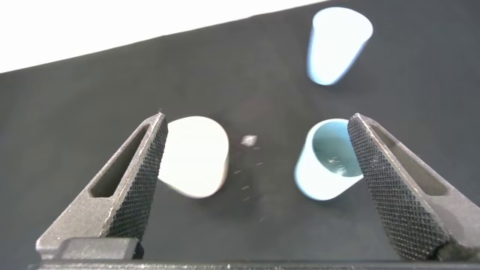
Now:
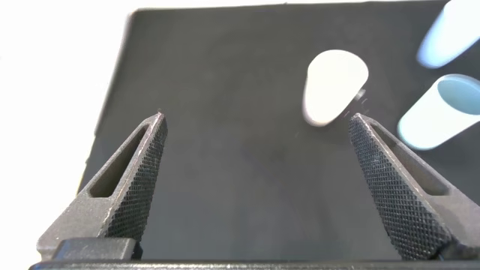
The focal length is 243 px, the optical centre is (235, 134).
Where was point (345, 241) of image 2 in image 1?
out of view
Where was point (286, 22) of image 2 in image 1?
[156, 66]
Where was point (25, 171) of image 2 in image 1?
out of view
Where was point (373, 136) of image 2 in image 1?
on the gripper
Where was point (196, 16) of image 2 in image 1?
[50, 82]
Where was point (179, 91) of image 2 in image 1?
[24, 197]
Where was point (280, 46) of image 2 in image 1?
[151, 100]
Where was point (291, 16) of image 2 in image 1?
[162, 57]
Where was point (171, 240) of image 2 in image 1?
out of view
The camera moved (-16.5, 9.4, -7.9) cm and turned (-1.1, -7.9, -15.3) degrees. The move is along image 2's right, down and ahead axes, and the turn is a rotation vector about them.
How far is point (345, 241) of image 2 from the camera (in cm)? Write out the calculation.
In image 1: out of view, so can't triangulate
Depth by eye ≈ 32.8 cm
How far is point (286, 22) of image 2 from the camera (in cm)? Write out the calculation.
In image 1: (156, 66)
Lens distortion: small
With the camera's turn undone = (156, 66) rotated by (1.1, 7.9, 15.3) degrees = (212, 49)
Disparity in x = 212 - 286 = -74 px
Pixels from centre = 212 - 235 = -23 px
Depth = (focal length * move right - pixels from centre * move ahead) / disparity = (243 * (-16.5) - (-23) * (-7.9)) / (-74) = (-4009.5 - 181.7) / (-74) = -4191.2 / (-74) = 56.6 cm
